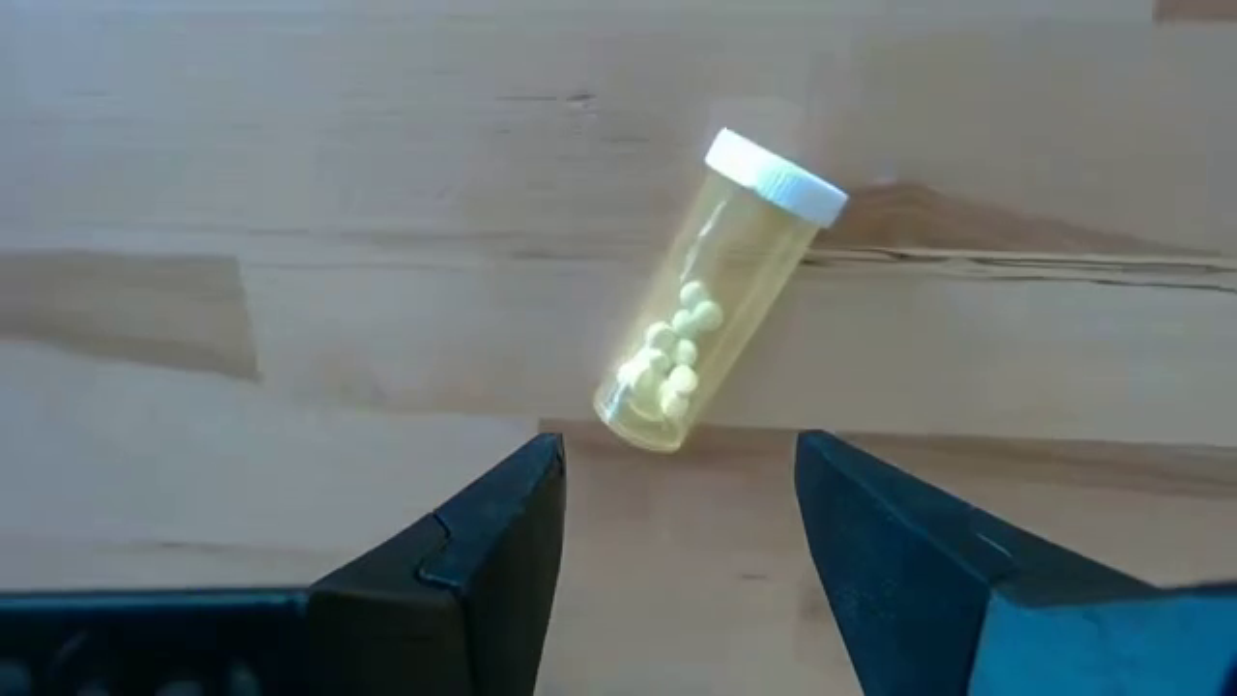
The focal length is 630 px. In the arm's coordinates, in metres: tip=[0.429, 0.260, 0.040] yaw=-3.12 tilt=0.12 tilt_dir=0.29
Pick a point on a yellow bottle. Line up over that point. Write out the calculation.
Yellow bottle: pixel (710, 298)
Going straight down, the gripper lands at: (696, 369)
Gap right in the picture ≈ 0.002 m
Gap up in the picture ≈ 0.017 m
Picture right, in the arm's axes = (cos(yaw), sin(yaw)) = (cos(-3.12), sin(-3.12)) = (-1.000, -0.022)
Picture up, in the arm's axes = (-sin(yaw), cos(yaw)) = (0.022, -1.000)
Move = gap right × picture right + gap up × picture up = 0.002 × (-1.000, -0.022) + 0.017 × (0.022, -1.000) = (-0.002, -0.017) m
New position = tip + move = (0.429, 0.260) + (-0.002, -0.017) = (0.427, 0.243) m
Length of the move = √((-0.002)² + (-0.017)²) = 0.017 m
Lined up before the move (within 0.02 m)? 0.017 < 0.02, so yes
